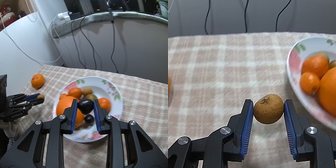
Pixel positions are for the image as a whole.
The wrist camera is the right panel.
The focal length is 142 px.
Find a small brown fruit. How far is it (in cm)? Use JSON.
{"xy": [268, 109], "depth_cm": 11.3}
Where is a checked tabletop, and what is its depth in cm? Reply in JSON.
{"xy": [207, 61], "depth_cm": 21.0}
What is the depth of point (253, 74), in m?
0.210
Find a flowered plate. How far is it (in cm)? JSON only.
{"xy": [294, 54], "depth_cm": 21.0}
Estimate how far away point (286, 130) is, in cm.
16.1
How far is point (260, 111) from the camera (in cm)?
11.4
